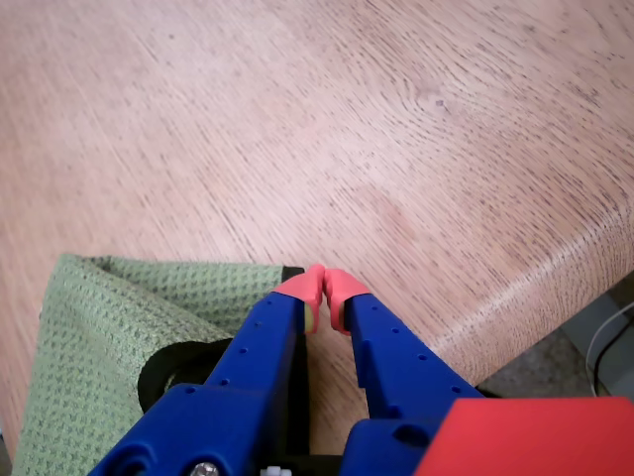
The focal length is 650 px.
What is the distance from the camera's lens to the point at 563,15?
255 mm

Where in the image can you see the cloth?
(110, 327)

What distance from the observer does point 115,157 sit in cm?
29.5

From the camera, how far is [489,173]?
0.23 m

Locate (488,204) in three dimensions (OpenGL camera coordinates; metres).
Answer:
(0.053, 0.011, -0.229)

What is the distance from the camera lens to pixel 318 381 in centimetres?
22.2

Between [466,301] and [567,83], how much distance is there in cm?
9.4

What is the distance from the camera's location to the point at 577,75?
0.24 m

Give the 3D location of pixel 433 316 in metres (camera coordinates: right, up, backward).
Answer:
(0.031, -0.027, -0.217)

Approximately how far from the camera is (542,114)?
0.24 meters

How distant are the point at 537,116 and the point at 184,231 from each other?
14.5 centimetres

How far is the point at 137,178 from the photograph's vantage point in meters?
0.28

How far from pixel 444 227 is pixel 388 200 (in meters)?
0.02

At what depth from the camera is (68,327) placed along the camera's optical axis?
228mm

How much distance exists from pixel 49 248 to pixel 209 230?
8.1cm
